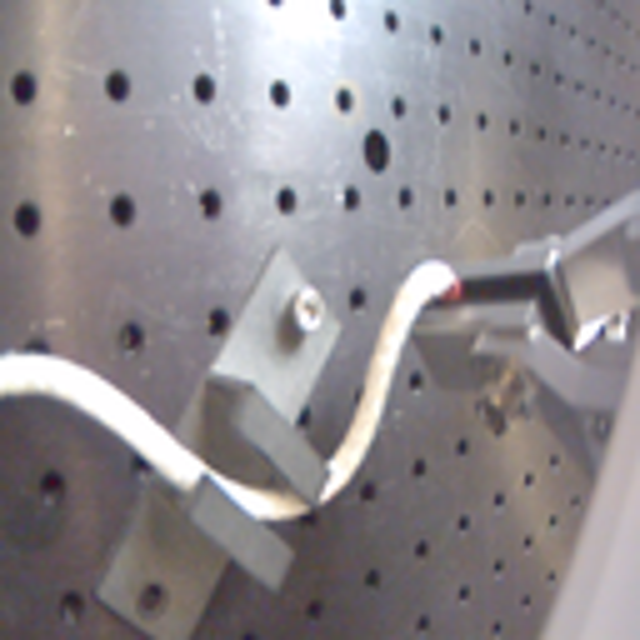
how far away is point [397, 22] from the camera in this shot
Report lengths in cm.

It's about 17.8 cm away.

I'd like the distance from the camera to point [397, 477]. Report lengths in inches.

Maybe 7.1 in.

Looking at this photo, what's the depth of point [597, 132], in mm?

Estimated at 274 mm.

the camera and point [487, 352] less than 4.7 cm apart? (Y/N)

N

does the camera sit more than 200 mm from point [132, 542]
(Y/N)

N

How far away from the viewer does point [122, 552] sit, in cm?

Estimated at 12.1 cm.

